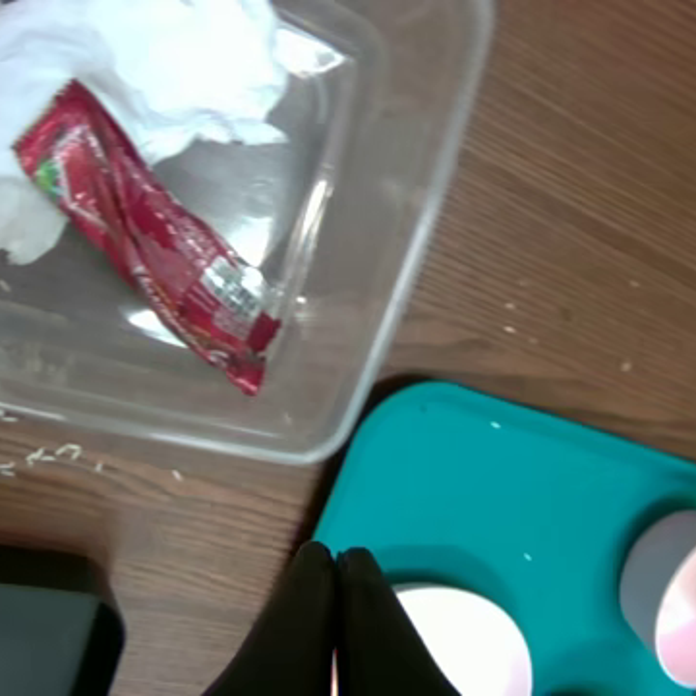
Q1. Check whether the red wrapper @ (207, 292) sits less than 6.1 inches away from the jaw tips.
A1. no

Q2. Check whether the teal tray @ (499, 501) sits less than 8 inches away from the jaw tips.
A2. no

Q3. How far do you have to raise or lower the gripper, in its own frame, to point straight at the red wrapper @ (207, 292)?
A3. down 1.1 inches

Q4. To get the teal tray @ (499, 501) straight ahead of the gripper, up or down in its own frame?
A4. down

